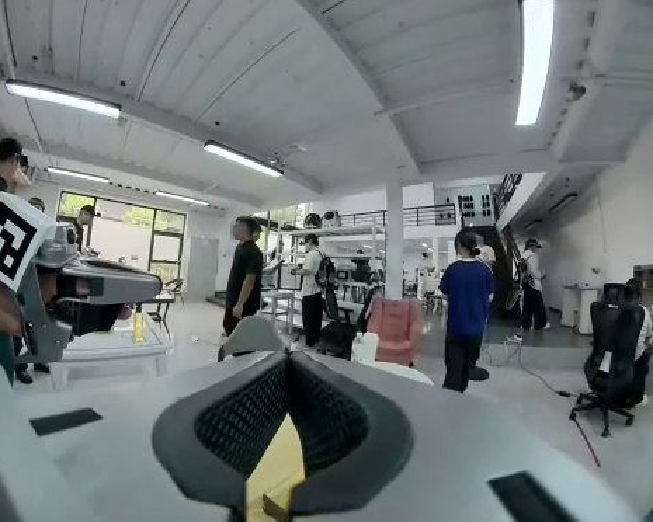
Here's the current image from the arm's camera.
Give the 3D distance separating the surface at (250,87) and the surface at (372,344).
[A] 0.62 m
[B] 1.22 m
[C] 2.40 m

C

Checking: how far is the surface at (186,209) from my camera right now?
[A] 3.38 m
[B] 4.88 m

B

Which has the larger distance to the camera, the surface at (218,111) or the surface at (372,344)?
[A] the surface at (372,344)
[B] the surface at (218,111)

B

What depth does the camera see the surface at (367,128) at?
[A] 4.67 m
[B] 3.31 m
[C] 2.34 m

C

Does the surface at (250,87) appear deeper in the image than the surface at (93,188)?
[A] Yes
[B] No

B

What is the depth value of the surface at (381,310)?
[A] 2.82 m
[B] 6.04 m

A

